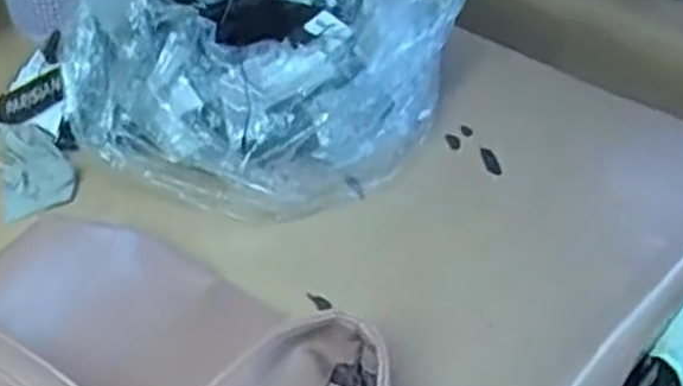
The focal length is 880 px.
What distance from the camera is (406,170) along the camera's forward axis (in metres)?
0.602

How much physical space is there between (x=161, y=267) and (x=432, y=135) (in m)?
0.224

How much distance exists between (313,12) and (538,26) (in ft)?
0.977

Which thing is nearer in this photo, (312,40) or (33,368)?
(33,368)

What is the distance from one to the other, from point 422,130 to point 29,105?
0.916 feet

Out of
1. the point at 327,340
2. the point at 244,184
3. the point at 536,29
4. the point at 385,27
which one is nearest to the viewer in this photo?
the point at 327,340

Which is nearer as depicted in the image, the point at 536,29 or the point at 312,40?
the point at 312,40

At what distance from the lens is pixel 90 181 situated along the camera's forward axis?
1.888 ft

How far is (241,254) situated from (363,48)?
16.2 cm

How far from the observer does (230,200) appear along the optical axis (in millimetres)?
548

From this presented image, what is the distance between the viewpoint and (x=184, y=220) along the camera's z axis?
563 millimetres

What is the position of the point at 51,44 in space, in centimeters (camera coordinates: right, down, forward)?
(-20.6, -10.6, 60.4)

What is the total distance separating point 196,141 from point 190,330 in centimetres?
12.0

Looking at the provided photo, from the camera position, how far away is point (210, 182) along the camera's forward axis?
0.542m

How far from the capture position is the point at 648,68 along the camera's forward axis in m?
0.837

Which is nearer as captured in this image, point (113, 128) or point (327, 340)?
point (327, 340)

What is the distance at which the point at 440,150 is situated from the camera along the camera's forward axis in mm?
633

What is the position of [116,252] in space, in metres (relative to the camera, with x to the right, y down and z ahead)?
(-0.129, 0.034, 0.493)

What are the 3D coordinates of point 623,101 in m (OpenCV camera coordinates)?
(0.217, -0.072, 0.713)

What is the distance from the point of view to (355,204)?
22.55 inches

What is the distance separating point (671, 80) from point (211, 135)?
0.477 metres

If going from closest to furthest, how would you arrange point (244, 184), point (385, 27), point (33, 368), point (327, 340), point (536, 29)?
point (33, 368) < point (327, 340) < point (244, 184) < point (385, 27) < point (536, 29)

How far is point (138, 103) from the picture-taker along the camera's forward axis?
0.559 m
